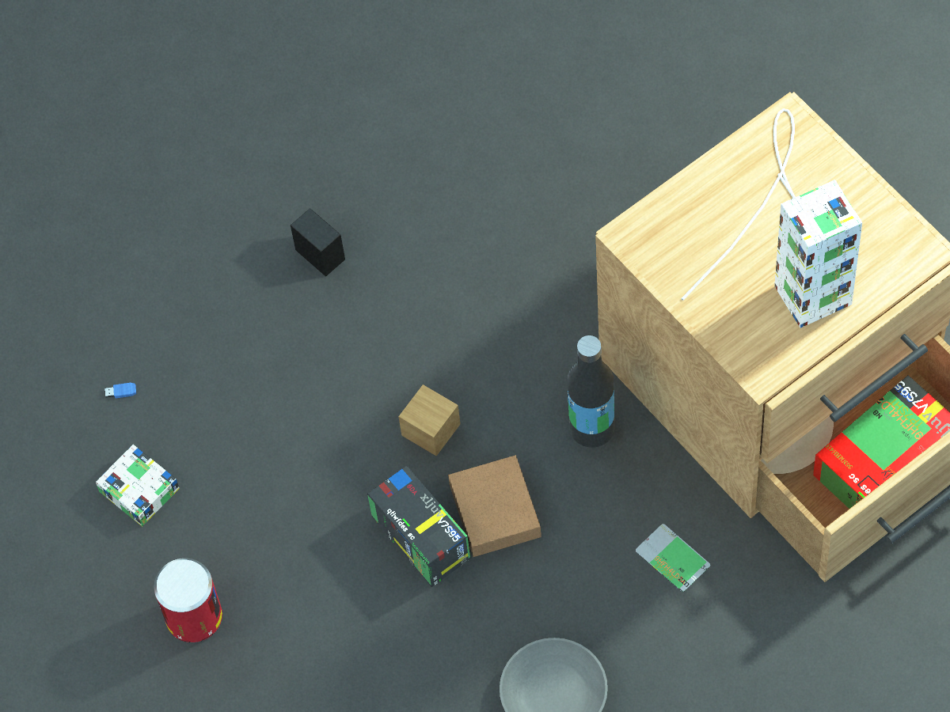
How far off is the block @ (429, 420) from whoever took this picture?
13 feet
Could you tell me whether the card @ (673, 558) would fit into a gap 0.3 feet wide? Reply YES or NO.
YES
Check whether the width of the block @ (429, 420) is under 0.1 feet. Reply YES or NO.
NO
